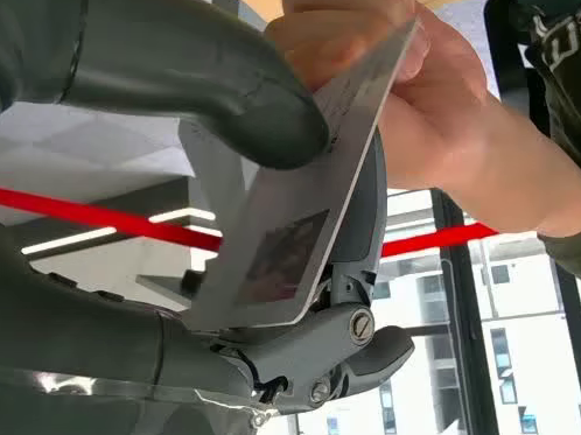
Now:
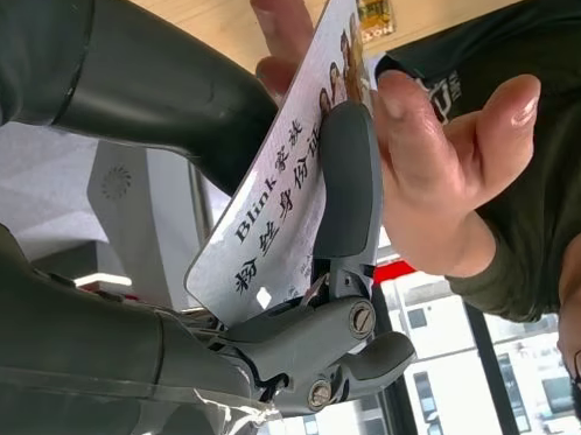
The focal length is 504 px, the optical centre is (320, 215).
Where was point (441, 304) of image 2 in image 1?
[527, 263]
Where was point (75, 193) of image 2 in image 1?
[167, 131]
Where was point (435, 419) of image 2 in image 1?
[509, 376]
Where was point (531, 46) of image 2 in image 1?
out of view
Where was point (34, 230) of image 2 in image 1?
[132, 163]
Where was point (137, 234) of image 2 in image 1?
[222, 174]
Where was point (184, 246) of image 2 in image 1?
hidden
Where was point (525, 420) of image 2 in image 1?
out of view
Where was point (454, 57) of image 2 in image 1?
out of view
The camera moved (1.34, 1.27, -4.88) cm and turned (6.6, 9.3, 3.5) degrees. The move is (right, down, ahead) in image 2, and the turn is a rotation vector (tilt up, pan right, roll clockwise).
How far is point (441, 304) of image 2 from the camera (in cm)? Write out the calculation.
In image 1: (527, 263)
Lens distortion: small
Without the rotation = (527, 263) rotated by (-6.6, -9.3, -3.5) degrees = (443, 309)
Parallax in y = 309 - 304 = 5 px, too small to triangulate
Estimated depth ≈ 349.2 cm
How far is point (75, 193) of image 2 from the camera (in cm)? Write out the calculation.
In image 1: (167, 131)
Lens distortion: small
Without the rotation = (167, 131) rotated by (-6.6, -9.3, -3.5) degrees = (71, 199)
Parallax in y = 199 - 193 = 6 px, too small to triangulate
Estimated depth ≈ 244.6 cm
